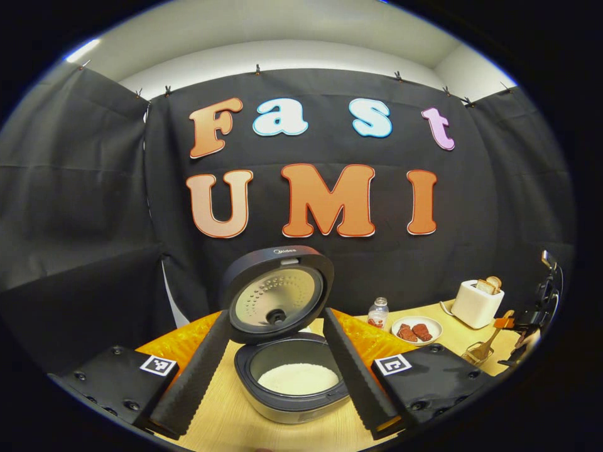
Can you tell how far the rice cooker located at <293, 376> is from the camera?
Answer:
379 millimeters or so.
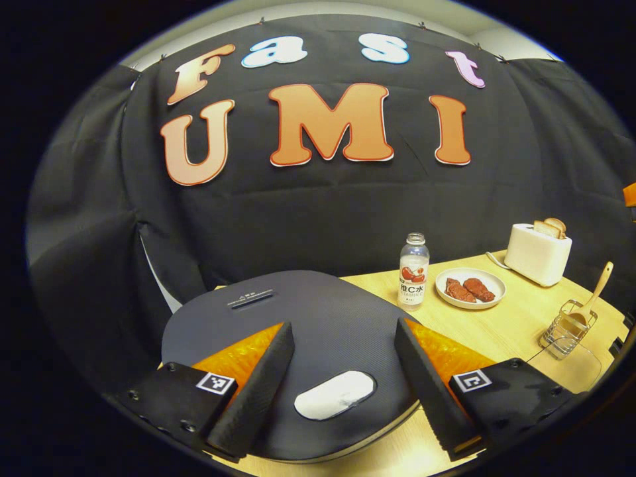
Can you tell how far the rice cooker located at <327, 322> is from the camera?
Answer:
167 millimeters or so.
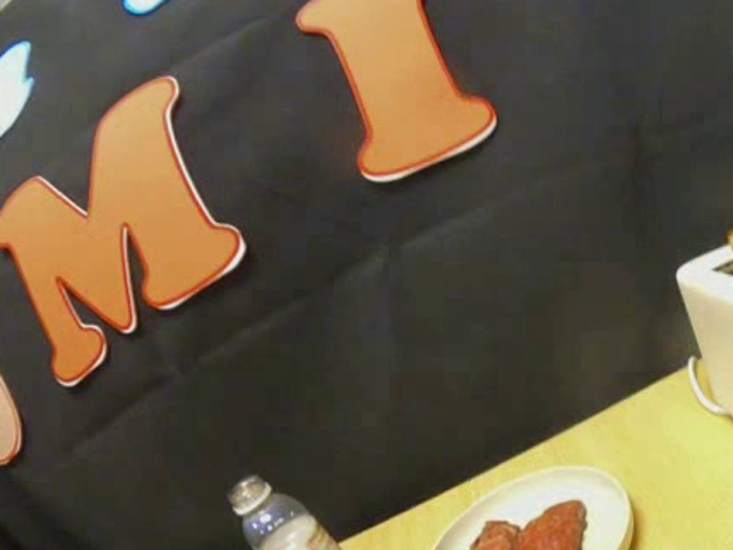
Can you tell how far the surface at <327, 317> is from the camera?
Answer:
638 millimeters or so.
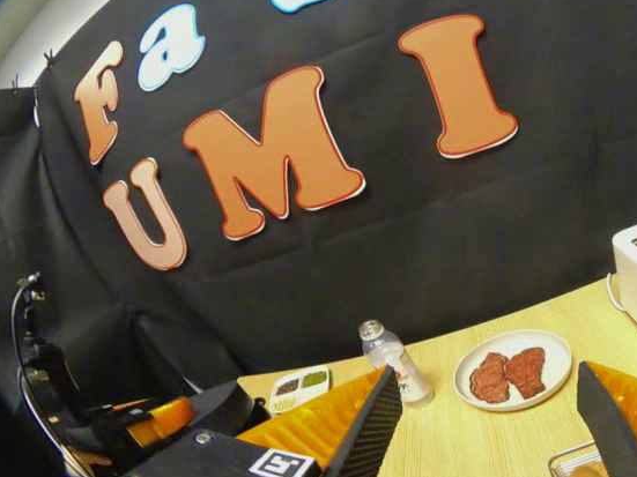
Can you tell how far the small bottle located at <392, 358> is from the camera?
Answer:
531 millimeters or so.
